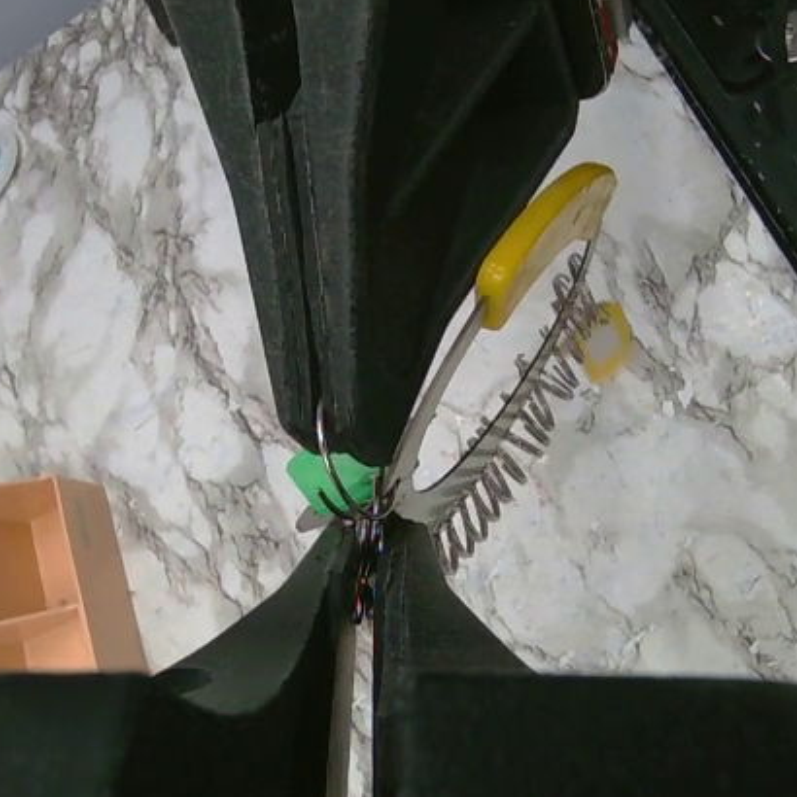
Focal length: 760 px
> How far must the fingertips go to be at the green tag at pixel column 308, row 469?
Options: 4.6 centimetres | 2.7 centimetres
2.7 centimetres
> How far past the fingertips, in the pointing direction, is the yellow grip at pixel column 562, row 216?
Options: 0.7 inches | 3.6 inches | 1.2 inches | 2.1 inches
2.1 inches
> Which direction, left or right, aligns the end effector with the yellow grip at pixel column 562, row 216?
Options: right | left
right
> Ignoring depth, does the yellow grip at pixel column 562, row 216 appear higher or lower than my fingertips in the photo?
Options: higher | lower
higher
